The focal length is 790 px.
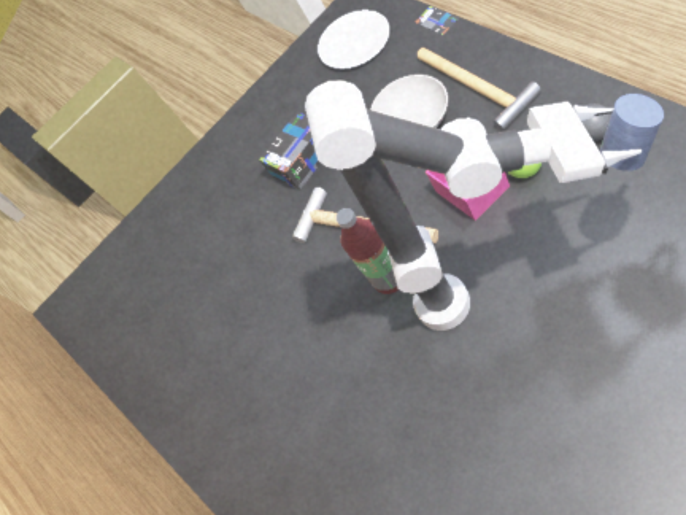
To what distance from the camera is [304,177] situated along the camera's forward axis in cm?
158.6

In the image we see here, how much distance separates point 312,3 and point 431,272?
6.274 feet

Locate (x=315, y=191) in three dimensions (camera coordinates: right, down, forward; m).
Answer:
(-0.053, -0.129, 1.541)

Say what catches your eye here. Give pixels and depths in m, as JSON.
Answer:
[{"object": "bottle", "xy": [367, 250], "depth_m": 1.273}, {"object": "card", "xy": [437, 19], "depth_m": 1.678}, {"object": "hammer", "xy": [485, 88], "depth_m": 1.505}, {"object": "box", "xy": [292, 153], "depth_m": 1.557}]

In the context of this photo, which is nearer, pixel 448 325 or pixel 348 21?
pixel 448 325

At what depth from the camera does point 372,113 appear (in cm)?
93.3

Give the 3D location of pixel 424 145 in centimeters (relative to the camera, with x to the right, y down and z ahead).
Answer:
(10.0, -13.8, 95.6)

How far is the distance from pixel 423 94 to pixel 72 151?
1.425 metres

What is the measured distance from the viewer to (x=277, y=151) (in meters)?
1.576

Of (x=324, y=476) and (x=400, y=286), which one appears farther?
(x=324, y=476)

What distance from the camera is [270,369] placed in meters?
1.417

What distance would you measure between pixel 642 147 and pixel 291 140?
29.76 inches

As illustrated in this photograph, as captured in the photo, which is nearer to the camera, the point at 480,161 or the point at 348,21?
the point at 480,161

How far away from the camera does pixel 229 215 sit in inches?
64.30

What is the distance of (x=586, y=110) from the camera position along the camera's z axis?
3.467 ft

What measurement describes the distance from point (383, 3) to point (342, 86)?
0.929 m

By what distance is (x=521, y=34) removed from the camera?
2639 millimetres

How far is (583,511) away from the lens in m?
1.100
